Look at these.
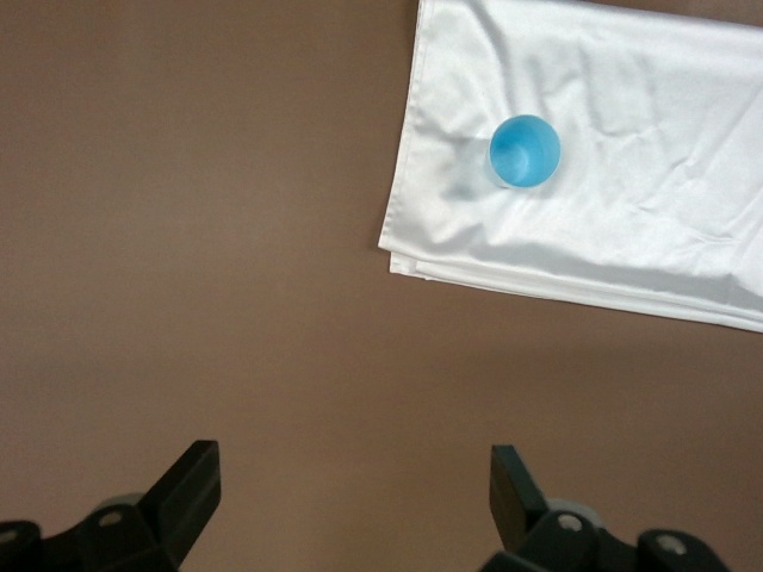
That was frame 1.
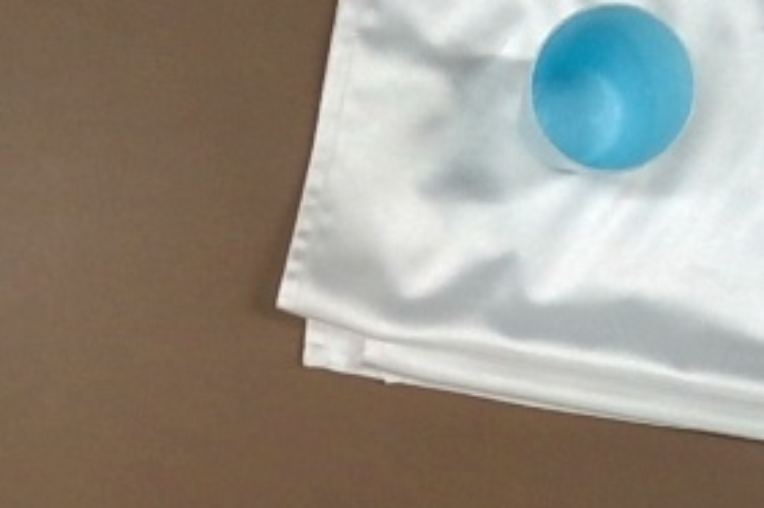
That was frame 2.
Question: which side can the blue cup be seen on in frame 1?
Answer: right

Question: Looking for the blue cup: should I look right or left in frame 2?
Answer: right

